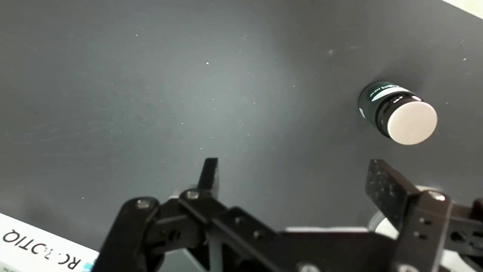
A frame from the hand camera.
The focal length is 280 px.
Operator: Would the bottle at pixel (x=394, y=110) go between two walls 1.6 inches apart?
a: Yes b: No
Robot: b
